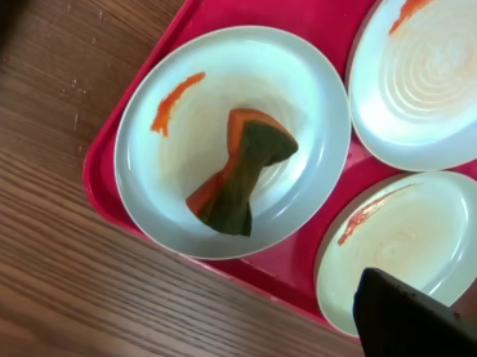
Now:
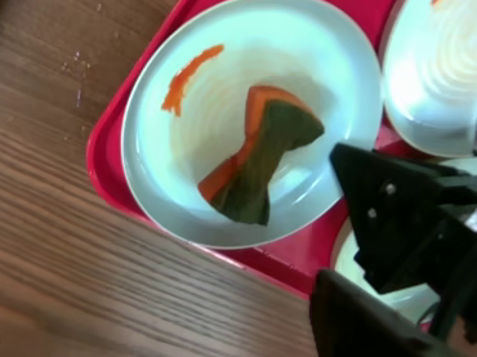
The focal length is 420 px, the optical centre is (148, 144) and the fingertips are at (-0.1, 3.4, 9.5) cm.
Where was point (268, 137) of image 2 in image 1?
[247, 154]
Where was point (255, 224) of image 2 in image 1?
[239, 236]
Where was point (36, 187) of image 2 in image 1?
[37, 203]
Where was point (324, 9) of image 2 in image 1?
[293, 40]
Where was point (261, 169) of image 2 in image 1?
[242, 183]
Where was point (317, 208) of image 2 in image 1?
[298, 219]
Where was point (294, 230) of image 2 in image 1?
[277, 241]
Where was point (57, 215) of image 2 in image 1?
[56, 230]
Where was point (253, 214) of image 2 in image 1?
[236, 225]
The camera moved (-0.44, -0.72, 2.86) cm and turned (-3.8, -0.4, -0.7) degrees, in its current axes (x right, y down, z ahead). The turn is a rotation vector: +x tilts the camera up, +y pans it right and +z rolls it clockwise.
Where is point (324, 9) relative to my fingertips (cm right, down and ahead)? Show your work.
Same point in image 1: (293, 40)
Lens distortion: small
Without the rotation = (293, 40) rotated by (3.8, 0.4, 0.7) degrees = (301, 11)
Disparity in x = 301 − 324 = -23 px
Pixels from centre = 301 − 148 = 153 px
Depth = (focal length × move right − pixels from centre × move ahead) ÷ disparity = (420 × (-0.44) − 153 × 2.86) ÷ (-23) = (-184.8 − 437.58) ÷ (-23) = -622.38 ÷ (-23) = 27.1 cm
Right of the camera ≈ 11.5 cm
Down from the camera ≈ -8.8 cm
From the fingertips = (right, down, depth) − fingertips = (11.5, -8.8, 27.1) − (-0.1, 3.4, 9.5) = (11.6, -12.2, 17.6) cm
If I closed now, would that point be between the fingertips? no
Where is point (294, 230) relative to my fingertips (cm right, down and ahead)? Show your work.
Same point in image 1: (277, 241)
Lens distortion: small
Without the rotation = (277, 241) rotated by (3.8, 0.4, 0.7) degrees = (277, 214)
Disparity in x = 277 − 294 = -17 px
Pixels from centre = 277 − 148 = 129 px
Depth = (focal length × move right − pixels from centre × move ahead) ÷ disparity = (420 × (-0.44) − 129 × 2.86) ÷ (-17) = (-184.8 − 368.94) ÷ (-17) = -553.74 ÷ (-17) = 32.6 cm
Right of the camera = (x − centre x) × depth ÷ focal length = (294 − 148) × 32.6 ÷ 420 = 11.3 cm
Down from the camera = (y − centre y) × depth ÷ focal length = (230 − 144) × 32.6 ÷ 420 = 6.7 cm
From the fingertips = (right, down, depth) − fingertips = (11.3, 6.7, 32.6) − (-0.1, 3.4, 9.5) = (11.4, 3.3, 23.1) cm
If I closed now, would that point be between the fingertips? no
